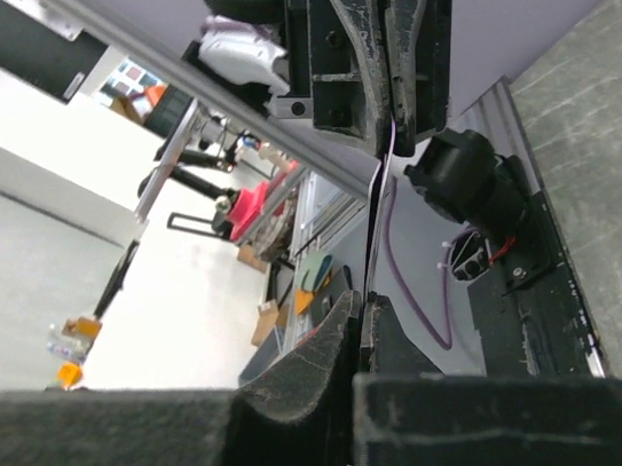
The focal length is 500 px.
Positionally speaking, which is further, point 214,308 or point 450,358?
point 214,308

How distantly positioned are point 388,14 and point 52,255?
11.149 feet

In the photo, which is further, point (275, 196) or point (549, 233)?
point (275, 196)

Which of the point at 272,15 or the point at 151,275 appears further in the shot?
the point at 151,275

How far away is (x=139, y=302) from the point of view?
2.970 metres

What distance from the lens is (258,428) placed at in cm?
4.1

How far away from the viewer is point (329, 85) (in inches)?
8.22

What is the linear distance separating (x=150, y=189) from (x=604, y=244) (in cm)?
80.4

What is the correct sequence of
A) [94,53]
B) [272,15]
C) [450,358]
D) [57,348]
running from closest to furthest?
[272,15], [450,358], [94,53], [57,348]

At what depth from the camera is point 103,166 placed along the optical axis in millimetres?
3322

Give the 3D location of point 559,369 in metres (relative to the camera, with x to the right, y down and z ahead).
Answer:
(0.224, 0.123, 0.418)

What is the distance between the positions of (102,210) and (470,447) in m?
3.489

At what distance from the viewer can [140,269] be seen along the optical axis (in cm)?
308.5

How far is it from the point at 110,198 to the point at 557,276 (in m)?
3.122

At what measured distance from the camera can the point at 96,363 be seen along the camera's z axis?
2695 mm

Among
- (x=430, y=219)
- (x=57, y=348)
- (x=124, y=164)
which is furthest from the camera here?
(x=124, y=164)

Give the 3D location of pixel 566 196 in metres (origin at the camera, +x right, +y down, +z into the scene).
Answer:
(0.282, -0.041, 0.515)

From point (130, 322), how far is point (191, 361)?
395 mm

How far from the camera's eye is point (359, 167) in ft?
2.950

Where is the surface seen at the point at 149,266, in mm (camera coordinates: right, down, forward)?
(-940, 199, 3118)

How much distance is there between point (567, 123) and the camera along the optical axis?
57.1 centimetres

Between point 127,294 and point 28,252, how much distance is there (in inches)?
26.39

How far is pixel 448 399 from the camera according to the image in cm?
3.2
